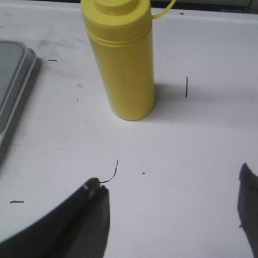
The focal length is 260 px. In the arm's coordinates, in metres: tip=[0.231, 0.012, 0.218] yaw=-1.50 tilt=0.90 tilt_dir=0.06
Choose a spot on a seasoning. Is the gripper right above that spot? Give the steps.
Seasoning: at (122, 64)
Spot straight below the gripper: (173, 248)
Offset right in the picture ≈ -0.045 m
Offset up in the picture ≈ 0.151 m
Picture right, in the arm's axes = (cos(yaw), sin(yaw)) = (cos(-1.50), sin(-1.50)) = (0.071, -0.997)
Picture up, in the arm's axes = (-sin(yaw), cos(yaw)) = (0.997, 0.071)
Move = offset right · picture right + offset up · picture up = -0.045 · (0.071, -0.997) + 0.151 · (0.997, 0.071) = (0.147, 0.056) m
New position = tip + move = (0.231, 0.012) + (0.147, 0.056) = (0.378, 0.068) m
Distance to move = √(0.147² + 0.056²) = 0.157 m
Lined up (within 0.02 m)? 0.157 ≥ 0.02, so no
